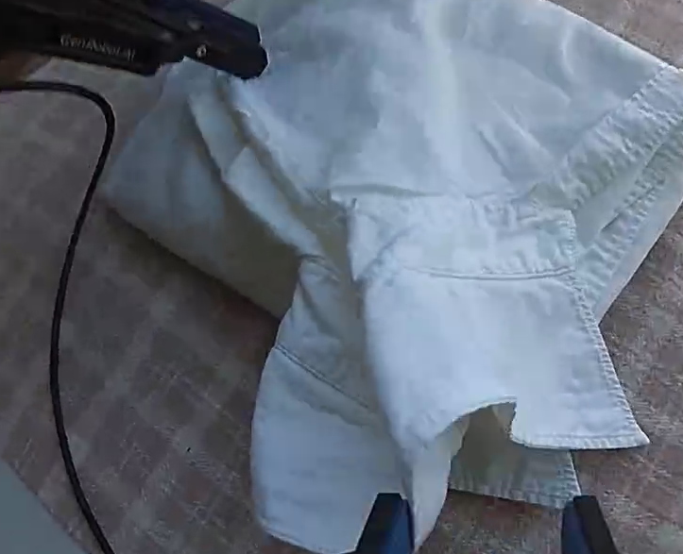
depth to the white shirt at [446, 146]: 20.9 centimetres
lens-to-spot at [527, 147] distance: 20.9 centimetres
